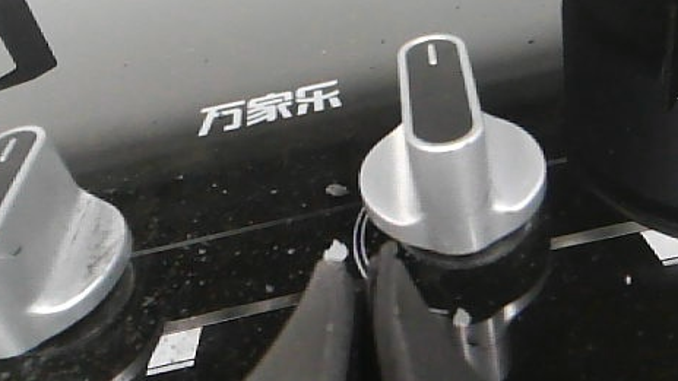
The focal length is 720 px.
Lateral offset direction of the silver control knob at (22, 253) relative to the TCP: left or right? Left!
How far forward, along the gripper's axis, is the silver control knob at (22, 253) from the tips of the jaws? 1.5 in ahead.
